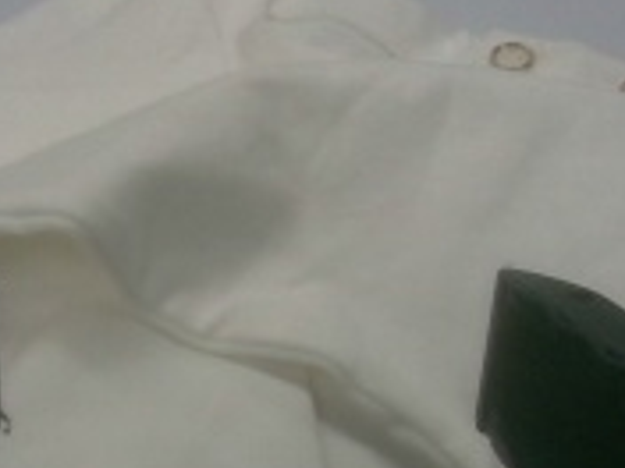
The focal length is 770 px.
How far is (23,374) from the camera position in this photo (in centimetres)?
16.9

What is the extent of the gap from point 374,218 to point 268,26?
0.272 ft

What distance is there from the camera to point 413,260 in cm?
19.8

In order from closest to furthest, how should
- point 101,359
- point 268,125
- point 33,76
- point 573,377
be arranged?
1. point 573,377
2. point 101,359
3. point 268,125
4. point 33,76

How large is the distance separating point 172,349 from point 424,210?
75 mm

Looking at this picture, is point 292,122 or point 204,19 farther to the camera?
point 204,19

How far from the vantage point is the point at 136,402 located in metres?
0.167

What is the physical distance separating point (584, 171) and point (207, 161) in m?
0.097

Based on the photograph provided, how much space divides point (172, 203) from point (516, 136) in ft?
0.322

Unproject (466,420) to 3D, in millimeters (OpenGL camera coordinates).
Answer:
(32, -39, -169)

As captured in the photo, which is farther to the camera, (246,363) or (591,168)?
(591,168)

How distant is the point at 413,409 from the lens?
171 mm

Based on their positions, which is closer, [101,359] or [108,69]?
[101,359]

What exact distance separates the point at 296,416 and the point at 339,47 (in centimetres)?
12.4

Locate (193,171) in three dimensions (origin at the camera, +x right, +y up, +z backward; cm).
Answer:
(-2.9, 1.5, -18.4)

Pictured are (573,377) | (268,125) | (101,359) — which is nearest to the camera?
(573,377)

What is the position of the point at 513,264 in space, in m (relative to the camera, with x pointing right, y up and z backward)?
(0.047, -0.007, -0.197)

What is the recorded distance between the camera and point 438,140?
22.1cm

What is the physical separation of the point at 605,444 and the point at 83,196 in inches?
4.40

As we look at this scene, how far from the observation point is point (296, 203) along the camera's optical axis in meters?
0.207

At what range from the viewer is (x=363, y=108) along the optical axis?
215 millimetres

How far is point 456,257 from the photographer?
0.198 metres

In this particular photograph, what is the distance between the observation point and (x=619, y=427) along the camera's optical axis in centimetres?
8.1
